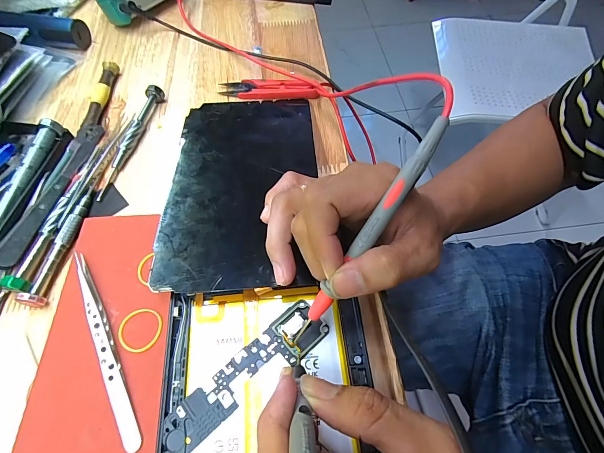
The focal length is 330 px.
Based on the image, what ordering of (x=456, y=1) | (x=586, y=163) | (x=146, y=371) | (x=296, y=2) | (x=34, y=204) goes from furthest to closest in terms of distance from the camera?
(x=456, y=1) > (x=296, y=2) > (x=586, y=163) > (x=34, y=204) > (x=146, y=371)

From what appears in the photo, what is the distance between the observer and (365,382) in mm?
198

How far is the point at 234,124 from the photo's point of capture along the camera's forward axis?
0.31 meters

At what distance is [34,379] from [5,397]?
0.02m

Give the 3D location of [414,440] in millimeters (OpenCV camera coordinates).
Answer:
(45, 85, 130)

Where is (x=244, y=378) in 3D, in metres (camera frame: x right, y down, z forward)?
(-0.035, 0.091, 0.196)

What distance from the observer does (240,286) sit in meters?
0.21

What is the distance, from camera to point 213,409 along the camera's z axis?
187mm

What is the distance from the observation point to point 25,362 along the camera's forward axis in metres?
0.21

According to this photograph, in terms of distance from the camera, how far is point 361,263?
170 millimetres

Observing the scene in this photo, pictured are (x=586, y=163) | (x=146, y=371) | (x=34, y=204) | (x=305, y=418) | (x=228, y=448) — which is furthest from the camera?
(x=586, y=163)

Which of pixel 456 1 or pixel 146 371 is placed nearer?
pixel 146 371

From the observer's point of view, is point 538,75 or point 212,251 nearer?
point 212,251

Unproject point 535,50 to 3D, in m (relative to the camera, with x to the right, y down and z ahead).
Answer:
(0.614, -0.464, 0.860)

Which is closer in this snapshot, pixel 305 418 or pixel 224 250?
pixel 305 418

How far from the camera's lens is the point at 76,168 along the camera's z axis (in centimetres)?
28.4

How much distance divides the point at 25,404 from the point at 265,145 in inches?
9.62

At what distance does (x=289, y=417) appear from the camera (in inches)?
5.23

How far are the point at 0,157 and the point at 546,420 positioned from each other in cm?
55.3

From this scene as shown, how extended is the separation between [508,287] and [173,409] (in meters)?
0.35

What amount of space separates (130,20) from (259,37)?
15.2 cm

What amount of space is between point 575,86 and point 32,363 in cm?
48.8

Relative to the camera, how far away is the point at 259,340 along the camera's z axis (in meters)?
0.21
